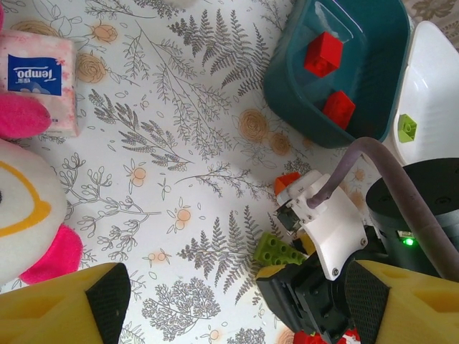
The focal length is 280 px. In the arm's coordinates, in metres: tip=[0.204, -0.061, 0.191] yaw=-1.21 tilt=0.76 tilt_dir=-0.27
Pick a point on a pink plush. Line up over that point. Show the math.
Pink plush: pixel (32, 120)
Going straight down, the gripper lands at: (138, 237)
Offset right in the image: about -0.078 m
Offset up in the image: about 0.081 m
Image right, in the arm's axes = (cos(yaw), sin(yaw)) = (cos(-1.21), sin(-1.21)) = (0.353, -0.936)
Image up, in the arm's axes = (-sin(yaw), cos(yaw)) = (0.936, 0.353)
Move = offset right * image right + offset up * image up = -0.078 * (0.353, -0.936) + 0.081 * (0.936, 0.353) = (0.048, 0.102) m
Goal = tip + move = (0.204, -0.061) + (0.048, 0.102) = (0.252, 0.041) m
Length of the move = sqrt(0.048^2 + 0.102^2) = 0.113 m
Lined up before moving (within 0.02 m)? 0.113 >= 0.02, so no
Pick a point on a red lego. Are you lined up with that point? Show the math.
Red lego: pixel (323, 60)
Going straight down, the gripper lands at: (138, 237)
Offset right in the image: about 0.207 m
Offset up in the image: about 0.206 m
Image right, in the arm's axes = (cos(yaw), sin(yaw)) = (cos(-1.21), sin(-1.21)) = (0.353, -0.936)
Image up, in the arm's axes = (-sin(yaw), cos(yaw)) = (0.936, 0.353)
Move = offset right * image right + offset up * image up = 0.207 * (0.353, -0.936) + 0.206 * (0.936, 0.353) = (0.266, -0.121) m
Goal = tip + move = (0.204, -0.061) + (0.266, -0.121) = (0.470, -0.182) m
Length of the move = sqrt(0.266^2 + (-0.121)^2) = 0.292 m
Lined up (within 0.02 m)? 0.292 >= 0.02, so no
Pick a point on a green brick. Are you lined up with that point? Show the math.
Green brick: pixel (273, 251)
Going straight down, the gripper lands at: (138, 237)
Offset right in the image: about 0.139 m
Offset up in the image: about -0.022 m
Image right, in the arm's axes = (cos(yaw), sin(yaw)) = (cos(-1.21), sin(-1.21)) = (0.353, -0.936)
Image up, in the arm's axes = (-sin(yaw), cos(yaw)) = (0.936, 0.353)
Move = offset right * image right + offset up * image up = 0.139 * (0.353, -0.936) + (-0.022) * (0.936, 0.353) = (0.028, -0.138) m
Goal = tip + move = (0.204, -0.061) + (0.028, -0.138) = (0.232, -0.199) m
Length of the move = sqrt(0.028^2 + (-0.138)^2) = 0.141 m
Lined up (within 0.02 m)? 0.141 >= 0.02, so no
